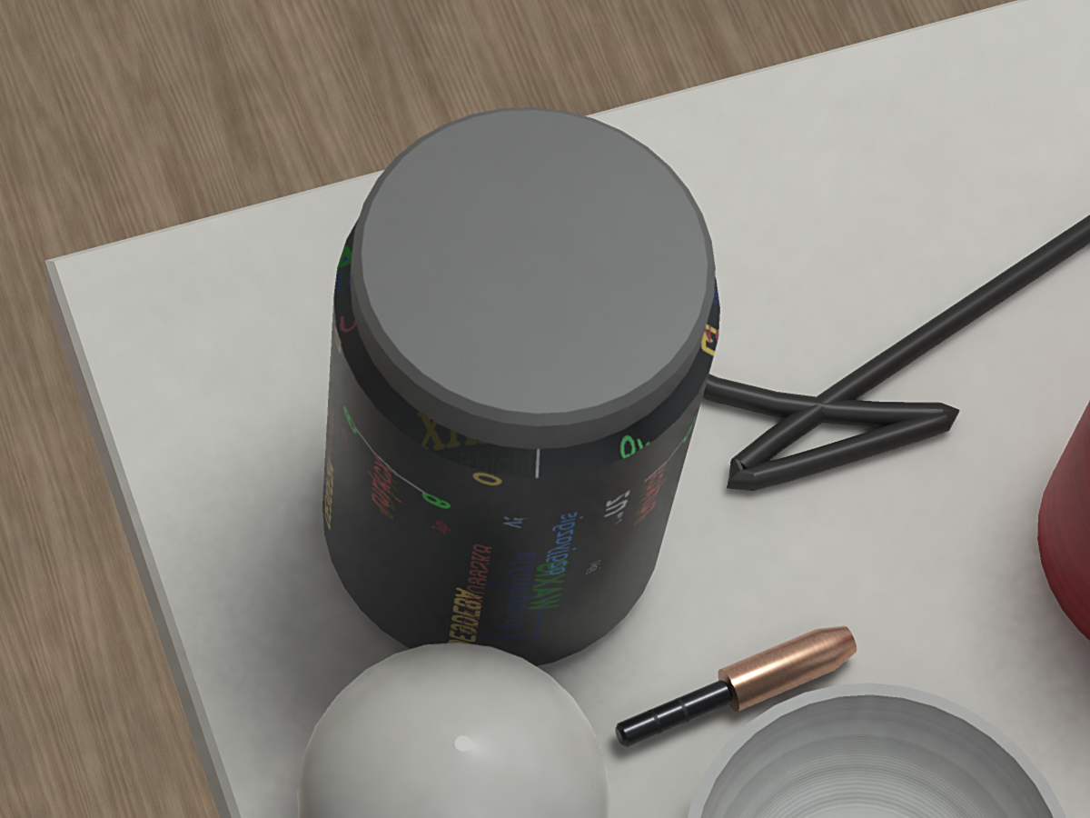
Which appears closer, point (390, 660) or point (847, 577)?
point (390, 660)

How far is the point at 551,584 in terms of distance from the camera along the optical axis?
75.3 cm

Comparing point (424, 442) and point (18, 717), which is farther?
point (18, 717)

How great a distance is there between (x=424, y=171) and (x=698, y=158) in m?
0.180

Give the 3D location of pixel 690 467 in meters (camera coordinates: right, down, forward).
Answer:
(0.037, 0.015, 0.832)

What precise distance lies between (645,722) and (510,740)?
78 millimetres

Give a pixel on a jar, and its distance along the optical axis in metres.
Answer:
(514, 382), 0.686 metres

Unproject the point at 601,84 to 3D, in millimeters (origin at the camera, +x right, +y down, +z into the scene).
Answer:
(30, -170, 1715)

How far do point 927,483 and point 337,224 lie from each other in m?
0.168

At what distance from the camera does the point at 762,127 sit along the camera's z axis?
0.880 m

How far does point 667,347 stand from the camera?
69.3cm

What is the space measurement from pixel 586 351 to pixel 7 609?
90.9 cm

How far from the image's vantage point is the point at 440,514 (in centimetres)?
72.4

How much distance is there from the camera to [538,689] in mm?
734

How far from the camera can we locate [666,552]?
0.821 m

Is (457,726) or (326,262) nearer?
(457,726)

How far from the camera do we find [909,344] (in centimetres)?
84.6

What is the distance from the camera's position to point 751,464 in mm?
827
